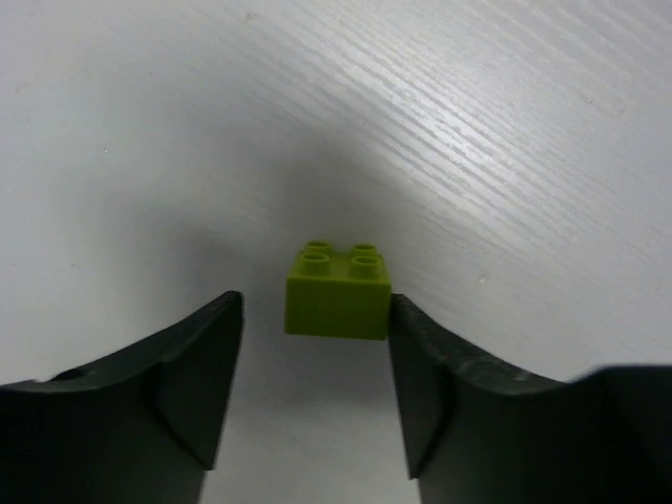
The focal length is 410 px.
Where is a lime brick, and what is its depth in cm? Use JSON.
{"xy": [339, 291], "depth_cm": 12.6}
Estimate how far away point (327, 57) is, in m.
0.14
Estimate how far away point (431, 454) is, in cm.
8.5
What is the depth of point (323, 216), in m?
0.15
